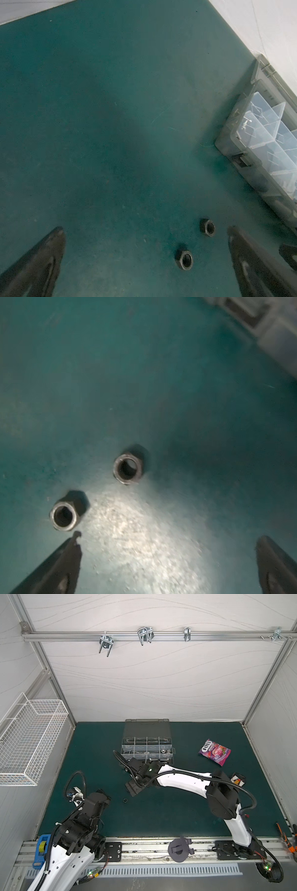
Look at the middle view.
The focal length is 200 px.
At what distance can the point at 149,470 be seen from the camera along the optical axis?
0.531 ft

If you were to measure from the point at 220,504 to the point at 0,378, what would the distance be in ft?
0.652

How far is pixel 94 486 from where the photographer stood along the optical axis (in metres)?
0.168

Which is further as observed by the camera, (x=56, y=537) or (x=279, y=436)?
(x=56, y=537)

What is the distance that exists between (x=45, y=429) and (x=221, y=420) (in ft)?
0.456

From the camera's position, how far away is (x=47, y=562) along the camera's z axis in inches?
3.14

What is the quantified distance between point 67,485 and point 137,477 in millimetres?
60

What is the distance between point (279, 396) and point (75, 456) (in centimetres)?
16.4

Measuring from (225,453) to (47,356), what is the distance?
6.21 inches

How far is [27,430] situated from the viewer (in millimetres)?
174

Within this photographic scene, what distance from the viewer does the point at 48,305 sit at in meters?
0.167

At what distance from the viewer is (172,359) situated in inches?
6.11

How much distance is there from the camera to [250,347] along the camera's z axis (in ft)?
0.481

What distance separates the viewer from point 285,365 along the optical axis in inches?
5.47

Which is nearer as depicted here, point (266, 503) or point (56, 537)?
point (266, 503)

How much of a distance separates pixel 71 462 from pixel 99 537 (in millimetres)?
59

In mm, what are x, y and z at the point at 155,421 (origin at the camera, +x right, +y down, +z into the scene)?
(6, -18, 159)

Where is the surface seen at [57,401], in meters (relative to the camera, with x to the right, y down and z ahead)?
(-0.071, -0.034, 0.169)

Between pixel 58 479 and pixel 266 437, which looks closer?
pixel 266 437

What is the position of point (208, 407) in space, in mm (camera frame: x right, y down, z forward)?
(47, -27, 153)

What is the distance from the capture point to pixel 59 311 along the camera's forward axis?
16.6 centimetres
